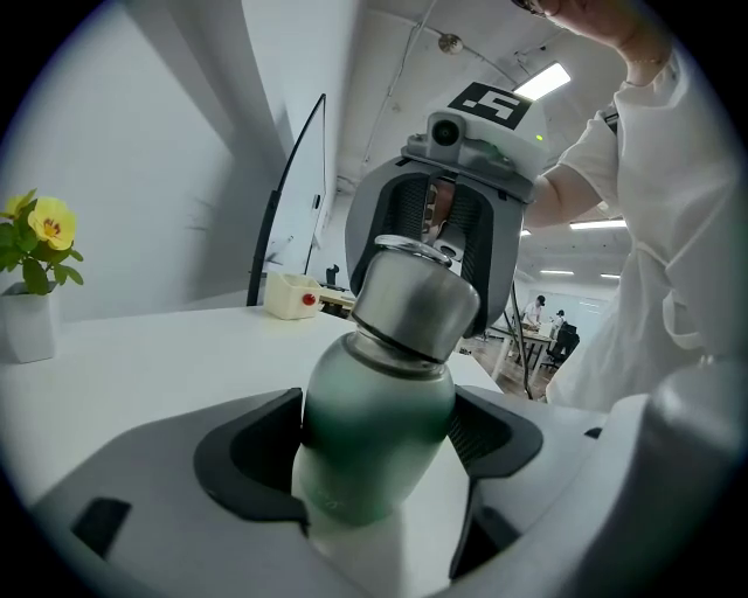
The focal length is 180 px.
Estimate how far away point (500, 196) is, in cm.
8.8
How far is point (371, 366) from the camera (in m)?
0.072
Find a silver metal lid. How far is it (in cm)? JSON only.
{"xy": [415, 297], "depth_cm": 6.6}
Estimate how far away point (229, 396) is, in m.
0.129
